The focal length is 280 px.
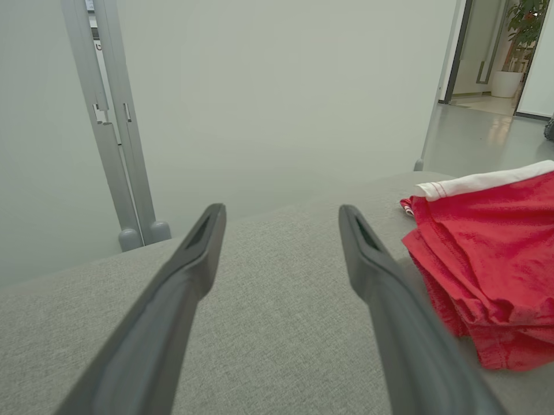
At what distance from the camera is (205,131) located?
612 millimetres

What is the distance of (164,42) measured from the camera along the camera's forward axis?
50.5 centimetres

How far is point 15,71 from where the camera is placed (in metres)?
0.417

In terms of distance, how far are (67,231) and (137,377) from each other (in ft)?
2.081

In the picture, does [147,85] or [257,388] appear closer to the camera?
[257,388]

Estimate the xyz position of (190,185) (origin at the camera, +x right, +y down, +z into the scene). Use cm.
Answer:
(-20.0, -5.1, 64.5)

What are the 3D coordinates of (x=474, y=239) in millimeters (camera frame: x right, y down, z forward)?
(176, 29, 253)

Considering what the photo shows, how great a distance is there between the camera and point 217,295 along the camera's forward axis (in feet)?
0.894

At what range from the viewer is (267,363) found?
0.699 ft

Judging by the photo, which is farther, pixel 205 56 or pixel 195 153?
pixel 195 153

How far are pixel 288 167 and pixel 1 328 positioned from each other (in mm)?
634

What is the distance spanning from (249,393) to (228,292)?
0.098 m

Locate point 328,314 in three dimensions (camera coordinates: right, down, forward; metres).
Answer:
(0.046, 0.095, 0.253)

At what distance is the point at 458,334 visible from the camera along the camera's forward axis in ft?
0.761

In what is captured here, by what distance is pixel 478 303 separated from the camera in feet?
0.673

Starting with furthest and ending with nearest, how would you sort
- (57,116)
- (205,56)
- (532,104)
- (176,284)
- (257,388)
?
(532,104)
(205,56)
(57,116)
(257,388)
(176,284)

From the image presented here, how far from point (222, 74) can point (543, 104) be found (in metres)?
4.149

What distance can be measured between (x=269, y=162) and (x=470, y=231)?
53.0cm

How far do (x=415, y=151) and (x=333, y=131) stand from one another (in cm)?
41.3

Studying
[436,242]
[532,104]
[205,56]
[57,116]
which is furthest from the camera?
[532,104]

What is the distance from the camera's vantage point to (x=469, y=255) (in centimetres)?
23.8

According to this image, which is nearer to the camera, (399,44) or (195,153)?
(195,153)

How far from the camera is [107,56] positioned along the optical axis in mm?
471
